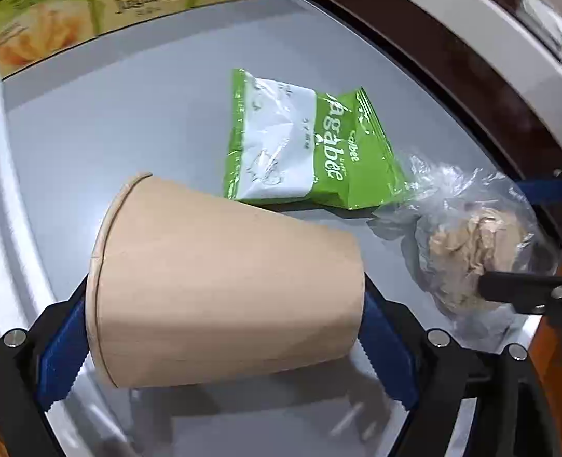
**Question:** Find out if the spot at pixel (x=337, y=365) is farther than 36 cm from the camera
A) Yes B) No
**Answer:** B

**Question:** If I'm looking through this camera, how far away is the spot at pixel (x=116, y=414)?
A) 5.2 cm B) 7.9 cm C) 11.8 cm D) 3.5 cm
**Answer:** C

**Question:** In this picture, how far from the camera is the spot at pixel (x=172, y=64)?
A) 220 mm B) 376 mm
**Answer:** A

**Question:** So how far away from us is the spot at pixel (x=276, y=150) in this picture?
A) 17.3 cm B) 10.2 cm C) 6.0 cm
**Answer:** A

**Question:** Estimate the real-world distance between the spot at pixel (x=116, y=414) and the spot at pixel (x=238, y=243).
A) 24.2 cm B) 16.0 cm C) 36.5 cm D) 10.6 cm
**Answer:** D

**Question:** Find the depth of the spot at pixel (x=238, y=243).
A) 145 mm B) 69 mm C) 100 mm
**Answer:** C

